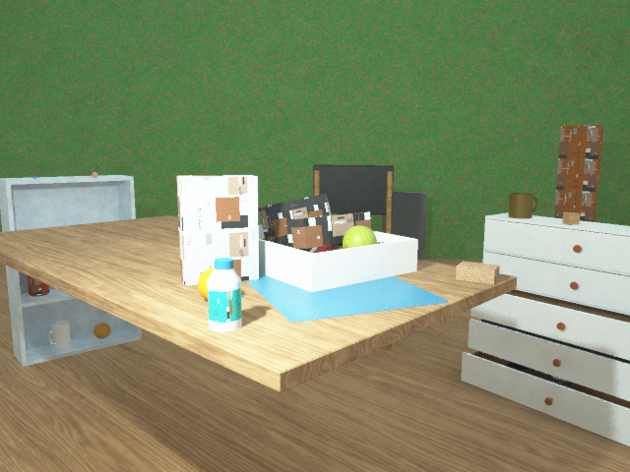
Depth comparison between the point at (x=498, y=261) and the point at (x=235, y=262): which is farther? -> point at (x=498, y=261)
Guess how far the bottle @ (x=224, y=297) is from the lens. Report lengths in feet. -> 2.7
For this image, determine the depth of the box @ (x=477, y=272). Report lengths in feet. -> 3.7
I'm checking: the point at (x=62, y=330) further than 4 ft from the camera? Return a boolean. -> true
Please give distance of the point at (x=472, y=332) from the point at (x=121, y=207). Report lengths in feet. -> 5.7
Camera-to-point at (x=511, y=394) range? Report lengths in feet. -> 6.5
